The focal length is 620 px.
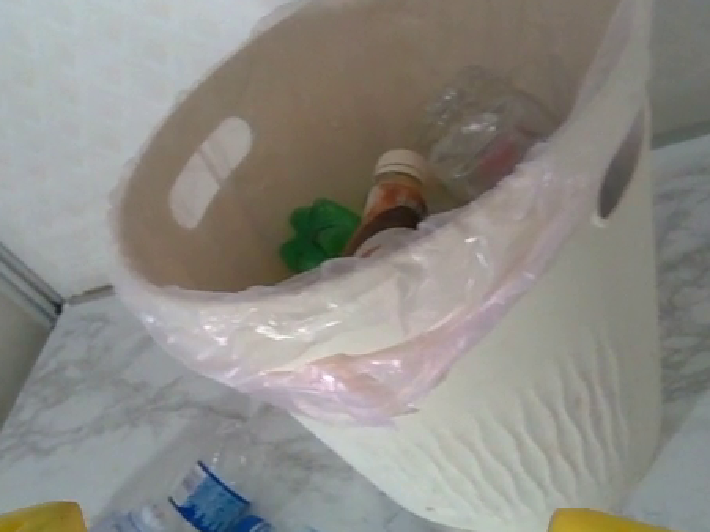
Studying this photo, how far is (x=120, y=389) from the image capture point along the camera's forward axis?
713 mm

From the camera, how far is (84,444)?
26.48 inches

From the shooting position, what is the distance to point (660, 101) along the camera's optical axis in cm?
61.3

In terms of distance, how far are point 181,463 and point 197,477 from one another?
0.107 metres

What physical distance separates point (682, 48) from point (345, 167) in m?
0.343

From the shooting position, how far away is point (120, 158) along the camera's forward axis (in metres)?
0.729

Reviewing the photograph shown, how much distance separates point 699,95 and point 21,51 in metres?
0.675

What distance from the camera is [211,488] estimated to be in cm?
48.7

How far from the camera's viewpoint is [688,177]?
22.30 inches

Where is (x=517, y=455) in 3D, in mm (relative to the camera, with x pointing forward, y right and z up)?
(313, 81, -96)

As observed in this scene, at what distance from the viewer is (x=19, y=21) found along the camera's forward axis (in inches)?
24.02

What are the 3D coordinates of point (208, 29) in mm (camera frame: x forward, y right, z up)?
(597, -141, 227)

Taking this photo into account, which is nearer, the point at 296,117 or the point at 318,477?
the point at 296,117

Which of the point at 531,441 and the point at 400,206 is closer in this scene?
the point at 531,441

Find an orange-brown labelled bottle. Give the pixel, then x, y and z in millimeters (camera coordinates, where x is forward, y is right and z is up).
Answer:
[384, 208], at (357, 16, 32)

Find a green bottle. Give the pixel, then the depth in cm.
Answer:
(321, 232), 42.1 cm

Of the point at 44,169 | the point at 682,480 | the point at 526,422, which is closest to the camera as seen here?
the point at 526,422

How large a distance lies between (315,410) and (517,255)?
4.45 inches

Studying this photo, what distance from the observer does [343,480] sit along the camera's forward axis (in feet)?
1.648
